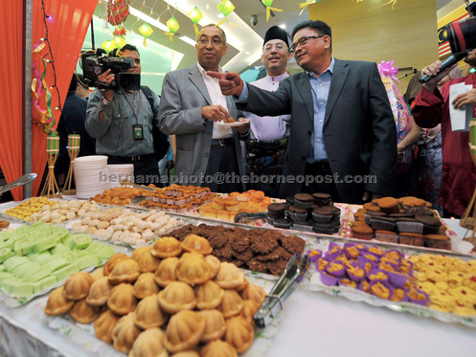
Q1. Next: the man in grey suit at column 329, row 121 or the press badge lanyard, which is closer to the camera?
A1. Of the man in grey suit at column 329, row 121 and the press badge lanyard, the lower depth value goes to the man in grey suit.

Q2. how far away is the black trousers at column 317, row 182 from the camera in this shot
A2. The camera sees the black trousers at column 317, row 182 at a depth of 1.39 m.

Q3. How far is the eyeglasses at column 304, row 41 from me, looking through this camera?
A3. The camera is separated from the eyeglasses at column 304, row 41 by 1.36 m.

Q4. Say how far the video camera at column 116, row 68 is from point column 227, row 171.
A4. distance from the video camera at column 116, row 68 to point column 227, row 171 is roughly 0.71 m

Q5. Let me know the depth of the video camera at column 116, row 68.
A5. The video camera at column 116, row 68 sits 1.46 m from the camera.

